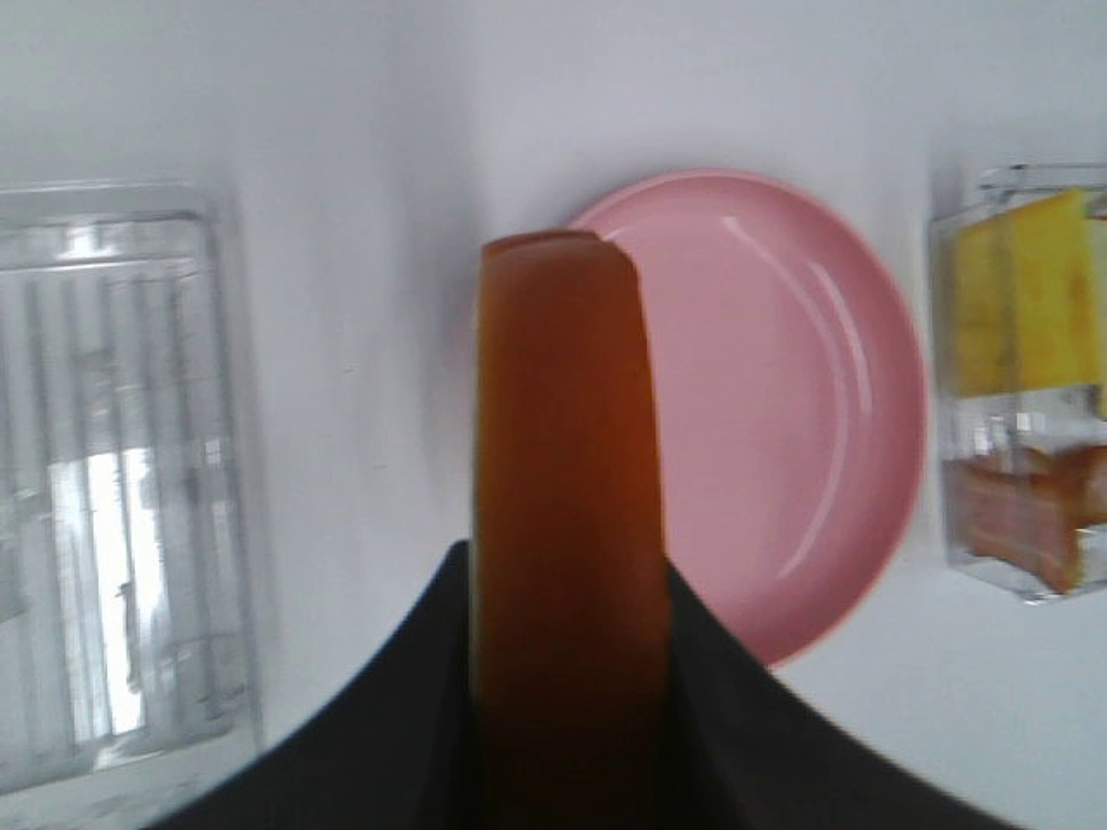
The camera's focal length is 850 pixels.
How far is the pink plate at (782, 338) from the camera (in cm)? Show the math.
Actual size ~ 20.0 cm
Edges: (713, 170), (843, 616)
Size in the image = sqrt((843 - 713)**2 + (616 - 170)**2) = 465 px
Depth = focal length * actual size / size in the image = 850 * 20.0 / 465 = 36.6 cm
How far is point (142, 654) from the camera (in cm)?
30.3
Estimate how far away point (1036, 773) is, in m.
0.449
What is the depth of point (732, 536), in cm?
38.3
